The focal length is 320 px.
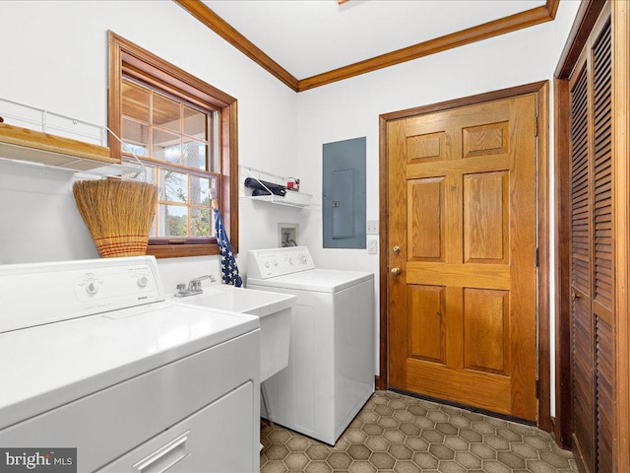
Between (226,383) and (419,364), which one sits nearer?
(226,383)

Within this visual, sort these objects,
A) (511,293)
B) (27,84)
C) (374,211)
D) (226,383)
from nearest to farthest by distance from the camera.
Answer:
(226,383), (27,84), (511,293), (374,211)

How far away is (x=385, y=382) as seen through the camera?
2387 millimetres

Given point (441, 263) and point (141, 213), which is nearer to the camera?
point (141, 213)

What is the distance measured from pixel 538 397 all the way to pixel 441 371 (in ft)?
1.82

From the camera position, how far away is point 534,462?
165 centimetres

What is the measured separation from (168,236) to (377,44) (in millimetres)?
1902

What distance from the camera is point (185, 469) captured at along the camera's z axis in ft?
2.89

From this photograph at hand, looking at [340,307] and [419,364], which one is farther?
[419,364]

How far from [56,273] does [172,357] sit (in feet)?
1.99

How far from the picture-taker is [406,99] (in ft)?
7.66

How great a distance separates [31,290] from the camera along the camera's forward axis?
1.02 m

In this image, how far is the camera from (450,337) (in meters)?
2.18

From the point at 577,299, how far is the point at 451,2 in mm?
1755

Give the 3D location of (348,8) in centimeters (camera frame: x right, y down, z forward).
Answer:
(20, -135, 189)

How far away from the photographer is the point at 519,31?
1976mm

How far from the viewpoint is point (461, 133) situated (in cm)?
215

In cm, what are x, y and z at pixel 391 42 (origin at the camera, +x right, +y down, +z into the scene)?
(53, -135, 223)

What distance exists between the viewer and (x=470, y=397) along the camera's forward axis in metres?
2.12

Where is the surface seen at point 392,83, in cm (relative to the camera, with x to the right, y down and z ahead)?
(57, -114, 238)

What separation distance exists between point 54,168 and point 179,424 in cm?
110

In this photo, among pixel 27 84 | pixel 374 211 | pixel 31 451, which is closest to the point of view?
pixel 31 451

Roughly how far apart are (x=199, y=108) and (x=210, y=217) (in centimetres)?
71
